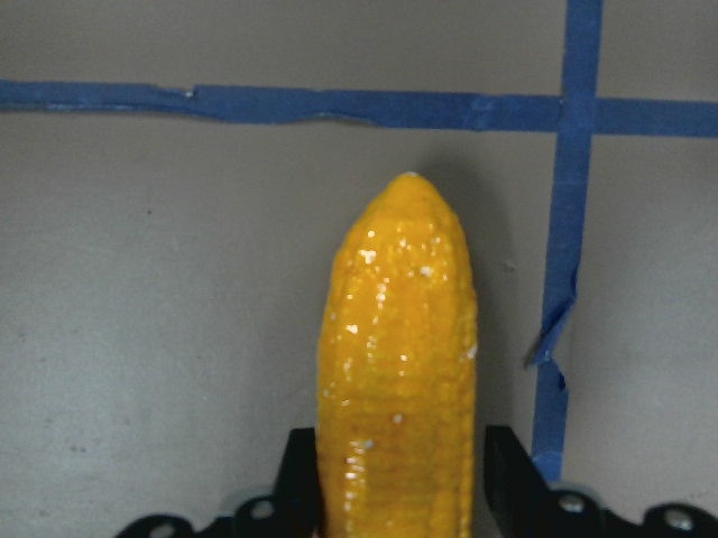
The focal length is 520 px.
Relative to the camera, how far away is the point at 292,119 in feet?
0.46

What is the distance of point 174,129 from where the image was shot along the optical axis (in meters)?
0.14

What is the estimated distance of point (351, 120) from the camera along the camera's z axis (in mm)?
141

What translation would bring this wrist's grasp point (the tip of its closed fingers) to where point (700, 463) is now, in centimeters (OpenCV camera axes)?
(9.3, 0.1, 0.0)

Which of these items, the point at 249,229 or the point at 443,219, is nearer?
the point at 443,219

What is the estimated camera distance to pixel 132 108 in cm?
14.0

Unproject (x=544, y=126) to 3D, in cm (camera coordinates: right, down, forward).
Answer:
(4.9, -3.8, 14.2)

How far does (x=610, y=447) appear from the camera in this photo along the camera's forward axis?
0.519ft

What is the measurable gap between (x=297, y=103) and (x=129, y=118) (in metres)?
0.05

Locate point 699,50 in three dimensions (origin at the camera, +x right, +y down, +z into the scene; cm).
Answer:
(9.1, -5.9, 14.0)

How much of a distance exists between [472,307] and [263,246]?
0.198 ft

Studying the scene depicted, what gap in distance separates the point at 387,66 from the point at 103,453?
139 mm

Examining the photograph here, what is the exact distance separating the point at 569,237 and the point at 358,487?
8.9 cm

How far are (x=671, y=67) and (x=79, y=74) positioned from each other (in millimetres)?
160

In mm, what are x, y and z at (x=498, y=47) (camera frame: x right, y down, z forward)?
(36, -59, 139)

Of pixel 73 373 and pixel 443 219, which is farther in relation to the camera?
pixel 73 373

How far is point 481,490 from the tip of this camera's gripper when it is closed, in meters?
0.03

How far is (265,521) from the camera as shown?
0.11 metres

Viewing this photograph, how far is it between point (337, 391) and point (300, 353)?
29 mm

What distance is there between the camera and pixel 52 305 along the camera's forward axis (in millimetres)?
148

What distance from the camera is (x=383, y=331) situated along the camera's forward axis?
0.401 feet

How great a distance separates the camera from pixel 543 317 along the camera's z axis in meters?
0.15

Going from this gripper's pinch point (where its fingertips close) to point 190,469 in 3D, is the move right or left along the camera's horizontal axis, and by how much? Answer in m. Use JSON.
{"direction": "left", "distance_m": 0.064}
